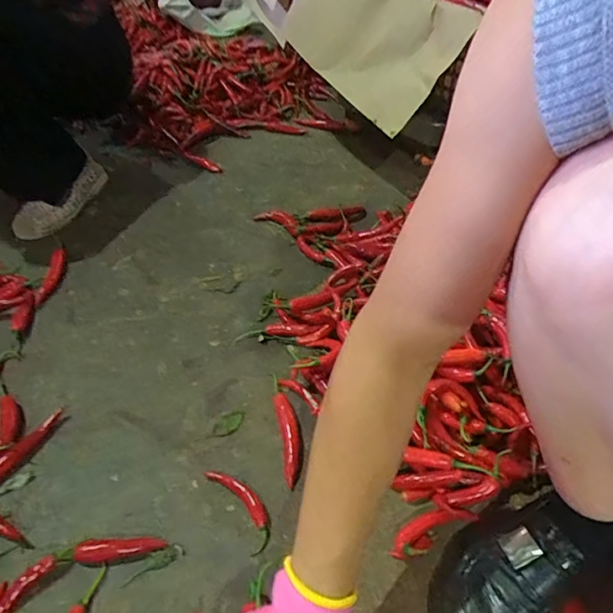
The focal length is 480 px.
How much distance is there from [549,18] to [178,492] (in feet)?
1.79

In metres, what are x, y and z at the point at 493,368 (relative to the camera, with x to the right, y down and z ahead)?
(0.224, 0.074, 0.576)

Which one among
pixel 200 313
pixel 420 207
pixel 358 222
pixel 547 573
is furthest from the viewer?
pixel 358 222

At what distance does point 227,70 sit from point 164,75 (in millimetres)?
167

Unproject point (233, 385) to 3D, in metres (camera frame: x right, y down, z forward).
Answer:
(-0.100, 0.109, 0.665)

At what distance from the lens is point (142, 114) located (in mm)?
1213

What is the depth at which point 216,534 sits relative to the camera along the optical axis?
1.704 ft

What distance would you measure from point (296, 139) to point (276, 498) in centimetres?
93.9

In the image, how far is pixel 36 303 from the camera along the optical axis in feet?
2.52

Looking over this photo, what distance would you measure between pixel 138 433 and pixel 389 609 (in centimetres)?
35.1

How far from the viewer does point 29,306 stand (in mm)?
757

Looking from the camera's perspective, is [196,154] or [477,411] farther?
[196,154]

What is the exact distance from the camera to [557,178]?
0.746 feet

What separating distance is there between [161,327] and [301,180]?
0.52m

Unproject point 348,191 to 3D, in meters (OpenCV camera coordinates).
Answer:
(0.092, -0.254, 1.059)

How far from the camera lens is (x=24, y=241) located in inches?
35.84

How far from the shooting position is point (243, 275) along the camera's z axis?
2.742 ft

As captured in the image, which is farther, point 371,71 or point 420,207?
point 371,71

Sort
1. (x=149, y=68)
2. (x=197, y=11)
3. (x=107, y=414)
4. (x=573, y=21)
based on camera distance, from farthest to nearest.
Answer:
(x=197, y=11) → (x=149, y=68) → (x=107, y=414) → (x=573, y=21)

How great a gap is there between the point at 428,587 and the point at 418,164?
0.89m

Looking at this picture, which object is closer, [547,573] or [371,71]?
[547,573]

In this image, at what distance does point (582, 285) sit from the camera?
212mm

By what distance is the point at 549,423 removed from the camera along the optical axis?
0.33 m
